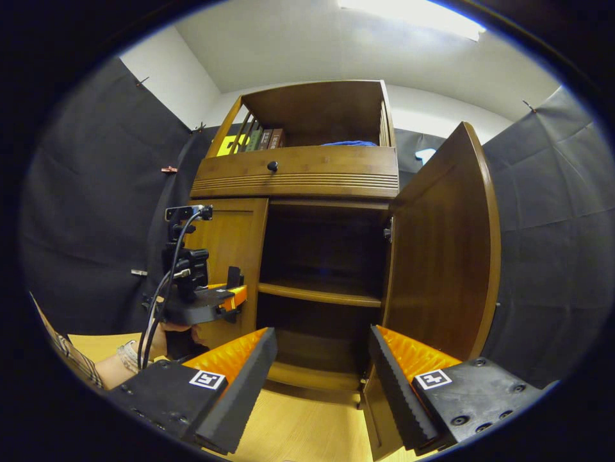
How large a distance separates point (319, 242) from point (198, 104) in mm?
1910

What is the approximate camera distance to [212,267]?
1.500 feet

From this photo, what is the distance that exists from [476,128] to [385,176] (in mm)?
1694

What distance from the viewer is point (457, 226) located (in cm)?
14.7

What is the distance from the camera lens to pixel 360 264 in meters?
0.699

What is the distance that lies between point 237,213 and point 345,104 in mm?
646

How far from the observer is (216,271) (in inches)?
17.76

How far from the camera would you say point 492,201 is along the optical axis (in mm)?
100

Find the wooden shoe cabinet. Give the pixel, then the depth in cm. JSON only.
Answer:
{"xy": [301, 179], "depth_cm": 43.9}

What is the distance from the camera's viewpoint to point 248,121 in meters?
0.784

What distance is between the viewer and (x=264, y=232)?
0.444m

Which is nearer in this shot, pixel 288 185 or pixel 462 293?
pixel 462 293

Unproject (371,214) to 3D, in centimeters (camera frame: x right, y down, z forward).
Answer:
(14.9, -4.4, 46.5)

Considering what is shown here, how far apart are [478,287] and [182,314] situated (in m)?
0.303

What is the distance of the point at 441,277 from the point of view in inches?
6.51

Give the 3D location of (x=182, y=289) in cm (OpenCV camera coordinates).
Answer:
(-19.1, 9.7, 26.0)

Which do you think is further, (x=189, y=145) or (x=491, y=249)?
(x=189, y=145)

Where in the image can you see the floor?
(301, 427)

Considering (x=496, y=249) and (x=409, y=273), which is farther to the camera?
(x=409, y=273)

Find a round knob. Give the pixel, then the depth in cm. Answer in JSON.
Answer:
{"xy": [273, 165], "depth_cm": 44.7}
